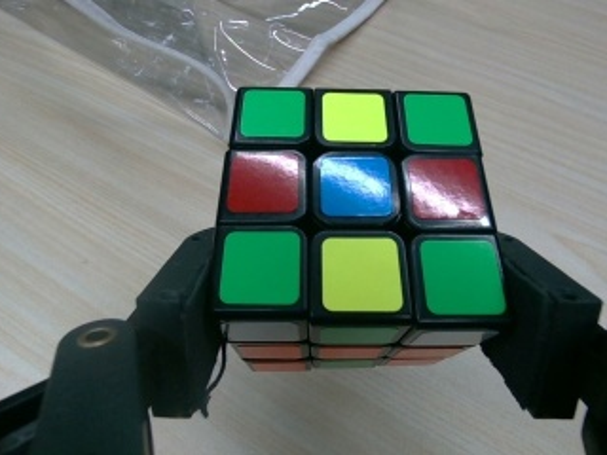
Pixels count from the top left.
[request] How far away does the puzzle cube at (357,218) sit from the point where this was shot?
a. 0.128 m b. 0.081 m
[reply] b
[request] i need the depth for the wooden table at (25,190)
a. 0.224 m b. 0.106 m
[reply] a
[request] How much distance separates the camera from point (533,220)?
a. 0.056 m b. 0.215 m c. 0.110 m
[reply] b
